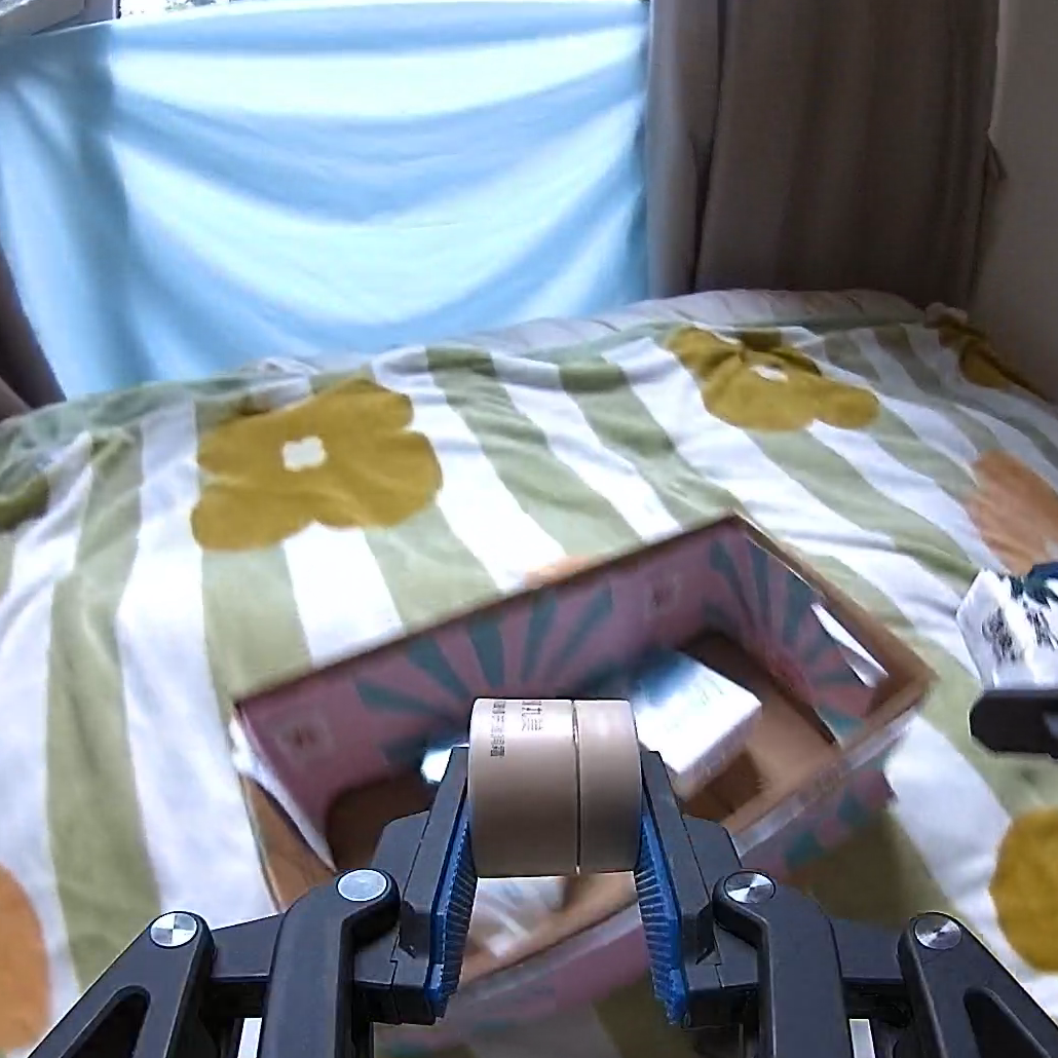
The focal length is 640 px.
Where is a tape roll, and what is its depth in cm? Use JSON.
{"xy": [554, 788], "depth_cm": 10.5}
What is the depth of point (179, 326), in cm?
80.8
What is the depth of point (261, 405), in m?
0.63
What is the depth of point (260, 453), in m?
0.58
